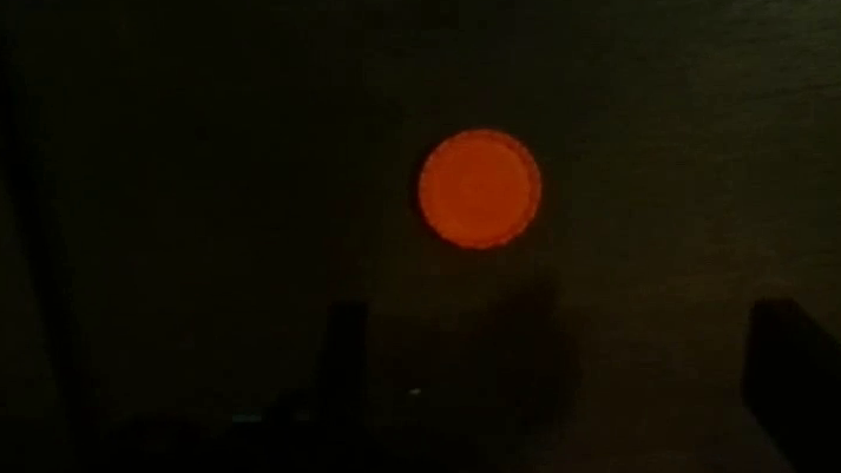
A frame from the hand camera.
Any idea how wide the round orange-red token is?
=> 3.2 centimetres
